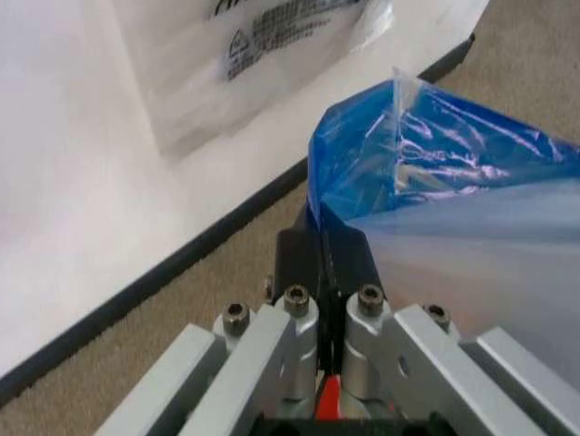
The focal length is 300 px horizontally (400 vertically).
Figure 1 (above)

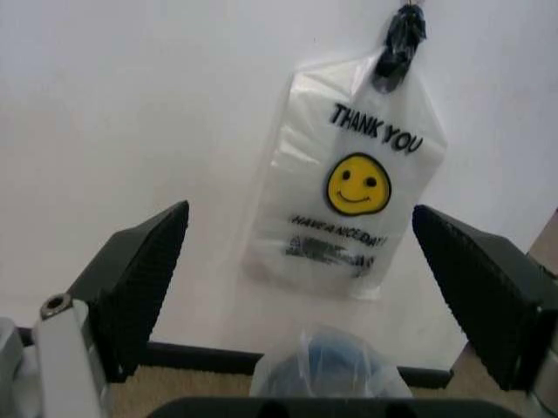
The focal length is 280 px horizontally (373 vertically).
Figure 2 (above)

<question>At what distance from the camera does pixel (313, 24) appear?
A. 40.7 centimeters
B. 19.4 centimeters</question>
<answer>A. 40.7 centimeters</answer>
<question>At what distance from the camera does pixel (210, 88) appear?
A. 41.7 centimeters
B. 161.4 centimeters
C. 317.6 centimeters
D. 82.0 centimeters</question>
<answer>A. 41.7 centimeters</answer>
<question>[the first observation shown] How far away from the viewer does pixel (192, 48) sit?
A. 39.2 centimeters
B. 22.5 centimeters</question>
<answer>B. 22.5 centimeters</answer>
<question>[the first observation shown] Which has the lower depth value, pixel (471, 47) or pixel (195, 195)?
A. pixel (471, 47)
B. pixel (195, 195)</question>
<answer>B. pixel (195, 195)</answer>
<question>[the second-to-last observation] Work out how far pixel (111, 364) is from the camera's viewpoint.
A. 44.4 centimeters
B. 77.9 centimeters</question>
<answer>A. 44.4 centimeters</answer>
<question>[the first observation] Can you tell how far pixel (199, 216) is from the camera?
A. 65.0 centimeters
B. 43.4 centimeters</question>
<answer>B. 43.4 centimeters</answer>
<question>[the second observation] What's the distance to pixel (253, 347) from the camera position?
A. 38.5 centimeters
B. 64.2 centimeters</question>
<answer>B. 64.2 centimeters</answer>
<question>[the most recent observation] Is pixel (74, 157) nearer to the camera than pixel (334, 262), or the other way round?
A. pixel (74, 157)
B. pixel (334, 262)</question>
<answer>A. pixel (74, 157)</answer>
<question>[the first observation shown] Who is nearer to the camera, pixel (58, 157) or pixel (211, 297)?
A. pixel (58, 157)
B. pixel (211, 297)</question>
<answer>A. pixel (58, 157)</answer>
